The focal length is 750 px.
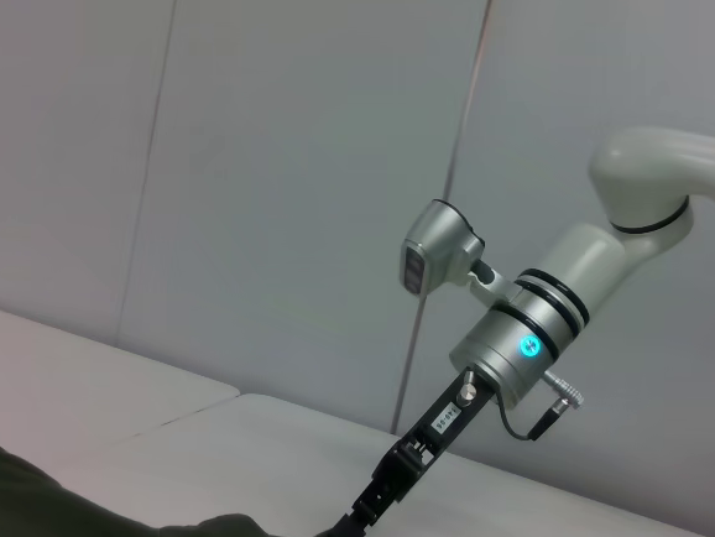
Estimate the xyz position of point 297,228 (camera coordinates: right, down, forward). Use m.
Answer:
(-0.068, -0.046, 0.852)

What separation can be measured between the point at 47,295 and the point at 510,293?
2.191 feet

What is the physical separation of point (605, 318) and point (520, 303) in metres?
0.28

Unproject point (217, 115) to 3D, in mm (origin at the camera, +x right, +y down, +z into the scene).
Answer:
(-165, -179, 884)

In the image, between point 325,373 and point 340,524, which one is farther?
point 325,373

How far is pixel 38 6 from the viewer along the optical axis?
3.105 feet

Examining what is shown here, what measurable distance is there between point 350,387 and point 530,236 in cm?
25.3

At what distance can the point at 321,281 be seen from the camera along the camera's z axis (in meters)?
0.84

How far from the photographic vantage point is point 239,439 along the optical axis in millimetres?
696

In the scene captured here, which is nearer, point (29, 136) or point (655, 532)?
point (655, 532)

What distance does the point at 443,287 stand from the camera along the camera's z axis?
2.611ft

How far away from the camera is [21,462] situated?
525 mm

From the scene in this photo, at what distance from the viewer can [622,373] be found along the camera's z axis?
2.434 feet

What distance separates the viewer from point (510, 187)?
2.532 feet

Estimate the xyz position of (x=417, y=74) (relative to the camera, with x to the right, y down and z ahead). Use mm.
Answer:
(63, -205, 805)

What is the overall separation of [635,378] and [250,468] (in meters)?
0.38

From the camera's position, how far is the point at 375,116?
0.82 meters

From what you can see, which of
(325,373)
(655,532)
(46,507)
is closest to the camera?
(46,507)

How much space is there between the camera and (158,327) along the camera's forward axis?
35.89 inches

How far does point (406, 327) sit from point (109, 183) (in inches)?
16.30

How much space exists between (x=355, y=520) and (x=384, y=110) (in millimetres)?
467

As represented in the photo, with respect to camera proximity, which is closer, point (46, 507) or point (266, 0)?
point (46, 507)

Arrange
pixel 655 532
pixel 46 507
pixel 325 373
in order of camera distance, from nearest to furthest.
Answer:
1. pixel 46 507
2. pixel 655 532
3. pixel 325 373
